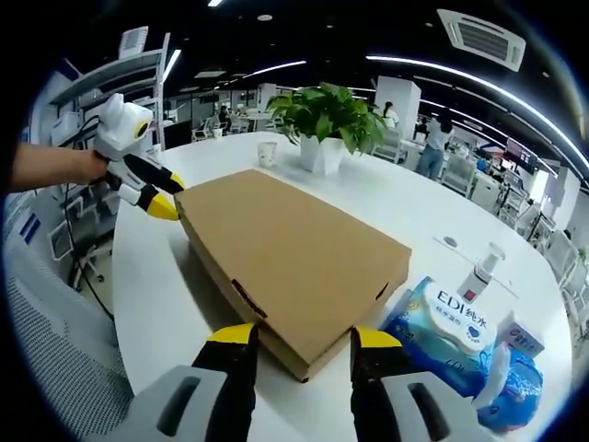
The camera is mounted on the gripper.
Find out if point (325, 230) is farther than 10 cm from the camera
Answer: Yes
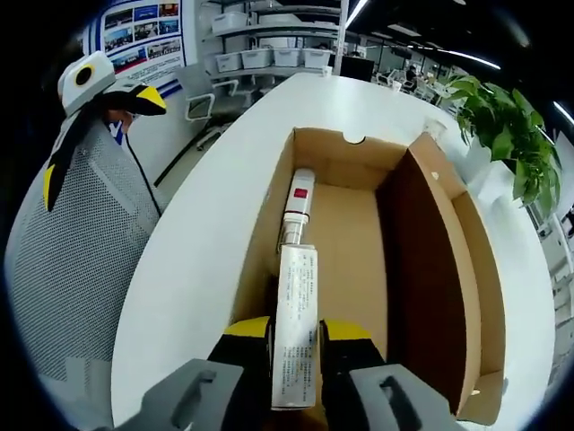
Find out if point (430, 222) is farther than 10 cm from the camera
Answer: Yes
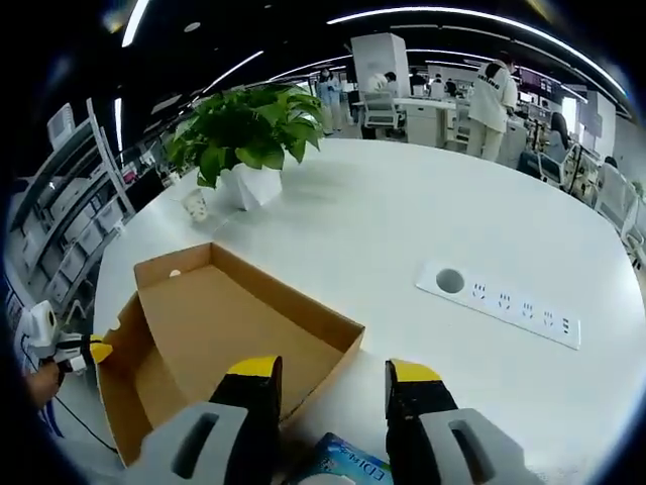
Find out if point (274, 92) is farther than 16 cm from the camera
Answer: Yes
